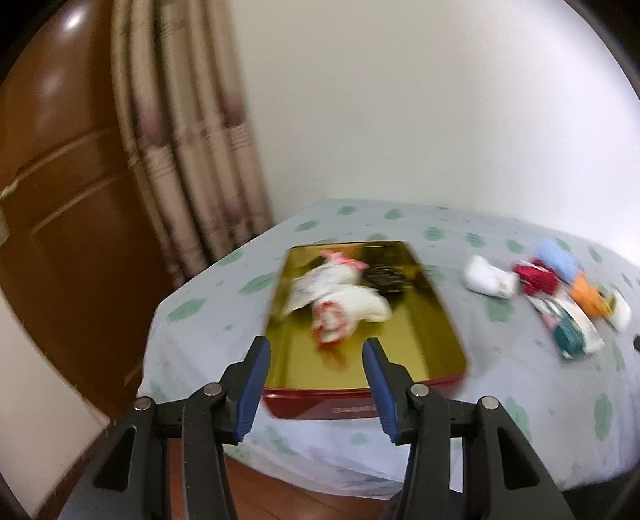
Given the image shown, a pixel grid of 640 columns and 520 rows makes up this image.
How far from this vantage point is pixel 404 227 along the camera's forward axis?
51.0 centimetres

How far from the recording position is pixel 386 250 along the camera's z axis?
357mm

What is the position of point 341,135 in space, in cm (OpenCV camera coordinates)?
(7.4, -39.9, 61.6)

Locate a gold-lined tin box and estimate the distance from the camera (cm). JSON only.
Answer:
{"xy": [420, 332], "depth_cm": 26.1}

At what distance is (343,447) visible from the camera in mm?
172

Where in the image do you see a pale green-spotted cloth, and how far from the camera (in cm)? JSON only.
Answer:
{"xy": [208, 296], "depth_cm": 37.3}

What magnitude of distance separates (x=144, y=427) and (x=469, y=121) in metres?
0.702

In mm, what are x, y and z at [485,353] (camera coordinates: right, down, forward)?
(191, 86, 217)

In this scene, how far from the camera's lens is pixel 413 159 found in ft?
1.821

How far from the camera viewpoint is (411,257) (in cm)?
32.4

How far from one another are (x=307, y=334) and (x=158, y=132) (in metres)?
0.672

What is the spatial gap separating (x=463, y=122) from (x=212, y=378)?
0.713 m

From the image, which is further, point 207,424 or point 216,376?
point 216,376

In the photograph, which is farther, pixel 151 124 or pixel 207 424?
pixel 151 124

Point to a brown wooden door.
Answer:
[60, 179]

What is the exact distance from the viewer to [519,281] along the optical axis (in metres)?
0.302

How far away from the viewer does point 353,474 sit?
0.178 meters

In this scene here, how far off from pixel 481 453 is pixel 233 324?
0.310m

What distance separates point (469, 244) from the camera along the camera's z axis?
0.421 meters

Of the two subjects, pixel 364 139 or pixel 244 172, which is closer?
pixel 364 139

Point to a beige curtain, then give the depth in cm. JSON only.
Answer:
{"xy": [188, 132], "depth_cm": 57.6}
